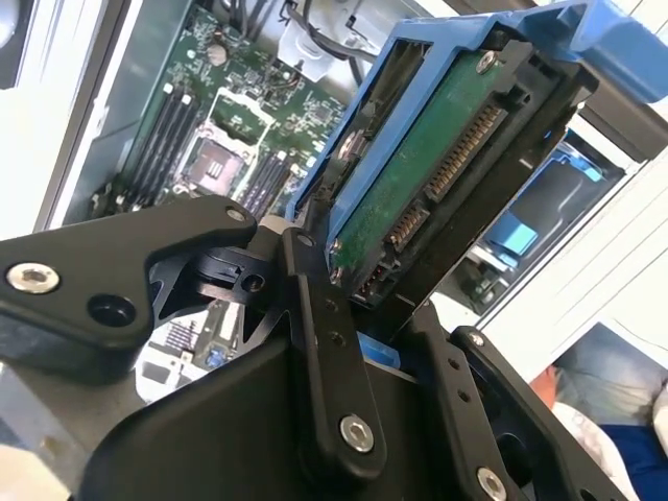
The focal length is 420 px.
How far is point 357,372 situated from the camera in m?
0.078

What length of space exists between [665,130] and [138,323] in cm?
42.7

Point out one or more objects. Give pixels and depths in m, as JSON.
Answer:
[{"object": "disk", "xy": [438, 168], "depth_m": 0.101}]

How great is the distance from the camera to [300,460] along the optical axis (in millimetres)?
65

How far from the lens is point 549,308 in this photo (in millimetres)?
651

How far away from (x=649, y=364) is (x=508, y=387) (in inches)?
48.61

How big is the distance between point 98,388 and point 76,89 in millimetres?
330

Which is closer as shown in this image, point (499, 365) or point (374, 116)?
point (499, 365)

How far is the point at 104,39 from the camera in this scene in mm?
301

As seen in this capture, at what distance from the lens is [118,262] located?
7.5 cm

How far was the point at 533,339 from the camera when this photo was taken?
679mm

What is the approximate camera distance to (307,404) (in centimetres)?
6.9

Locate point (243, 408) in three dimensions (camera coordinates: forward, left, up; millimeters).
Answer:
(69, 15, -27)

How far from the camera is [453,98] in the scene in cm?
10.7

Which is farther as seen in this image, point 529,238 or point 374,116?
point 529,238

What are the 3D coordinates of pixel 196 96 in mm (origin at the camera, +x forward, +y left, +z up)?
(459, 151, 170)

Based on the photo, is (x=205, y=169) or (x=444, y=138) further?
(x=205, y=169)

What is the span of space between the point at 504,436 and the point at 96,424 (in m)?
0.089
